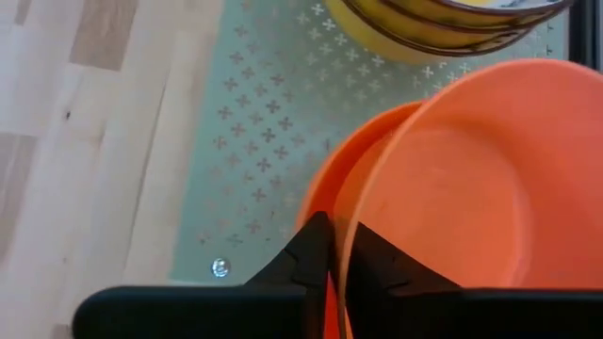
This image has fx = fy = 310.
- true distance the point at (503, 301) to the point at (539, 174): 0.125 metres
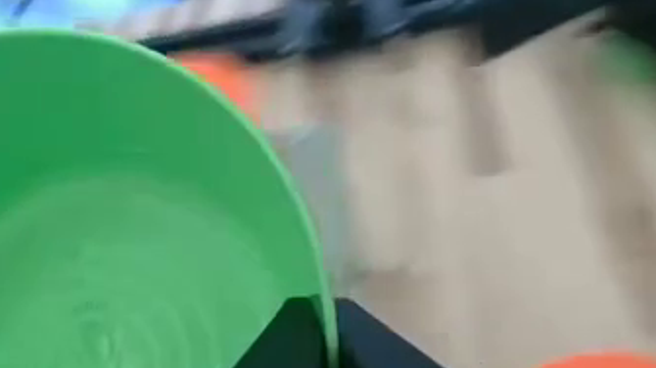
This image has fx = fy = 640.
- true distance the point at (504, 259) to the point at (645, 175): 0.126 metres
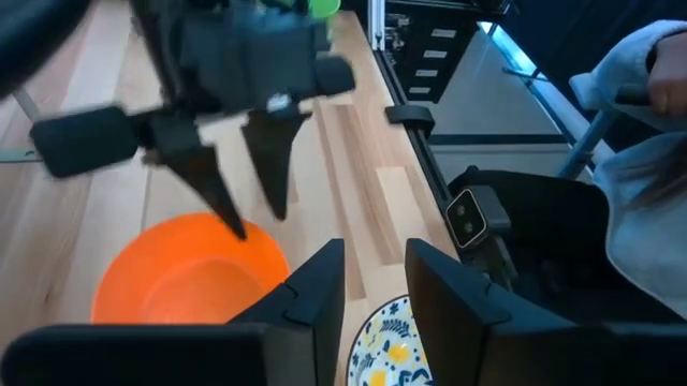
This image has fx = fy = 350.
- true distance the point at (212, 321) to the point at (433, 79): 0.625 metres
